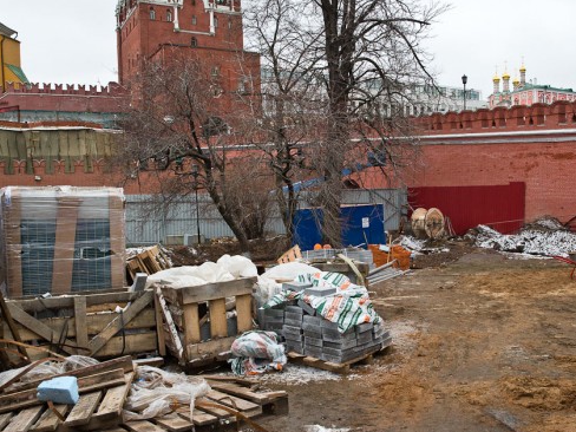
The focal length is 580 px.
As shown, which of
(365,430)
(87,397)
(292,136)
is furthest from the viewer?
(292,136)

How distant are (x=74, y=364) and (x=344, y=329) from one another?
325 cm

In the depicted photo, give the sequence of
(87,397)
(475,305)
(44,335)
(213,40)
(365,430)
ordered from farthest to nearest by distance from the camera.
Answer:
(213,40)
(475,305)
(44,335)
(365,430)
(87,397)

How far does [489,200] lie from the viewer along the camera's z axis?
76.0 ft

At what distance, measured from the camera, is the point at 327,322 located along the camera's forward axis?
24.9 ft

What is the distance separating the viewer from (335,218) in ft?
51.2

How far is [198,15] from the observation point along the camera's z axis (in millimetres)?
56488

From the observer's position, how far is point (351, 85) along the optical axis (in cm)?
1895

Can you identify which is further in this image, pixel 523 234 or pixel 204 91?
pixel 523 234

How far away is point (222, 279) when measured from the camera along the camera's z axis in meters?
8.11

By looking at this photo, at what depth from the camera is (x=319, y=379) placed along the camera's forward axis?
24.0 ft

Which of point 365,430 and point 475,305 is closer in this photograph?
point 365,430

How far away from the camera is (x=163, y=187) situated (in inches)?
655

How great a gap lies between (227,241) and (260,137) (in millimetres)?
5710

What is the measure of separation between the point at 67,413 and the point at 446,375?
4.81 meters

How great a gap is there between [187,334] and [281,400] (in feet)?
8.47

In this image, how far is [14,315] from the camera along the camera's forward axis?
22.7 feet

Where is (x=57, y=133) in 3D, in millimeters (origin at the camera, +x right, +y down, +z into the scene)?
(-14947, -5314, 37521)

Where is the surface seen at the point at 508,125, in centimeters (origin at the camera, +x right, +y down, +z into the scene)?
(868, -356, 2303)

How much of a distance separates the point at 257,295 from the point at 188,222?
14165 millimetres

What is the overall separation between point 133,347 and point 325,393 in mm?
2573

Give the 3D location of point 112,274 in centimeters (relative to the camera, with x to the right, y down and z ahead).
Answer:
(-255, 85, 847)

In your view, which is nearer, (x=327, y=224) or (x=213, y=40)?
(x=327, y=224)
